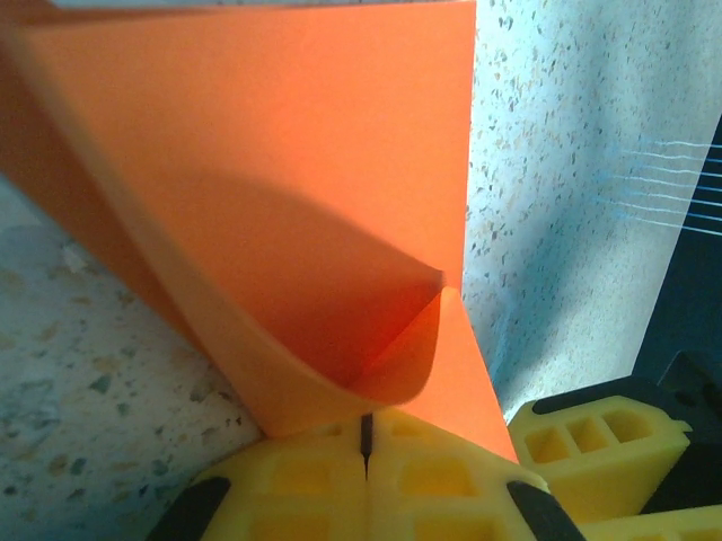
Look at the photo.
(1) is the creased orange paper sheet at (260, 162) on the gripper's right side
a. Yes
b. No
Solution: b
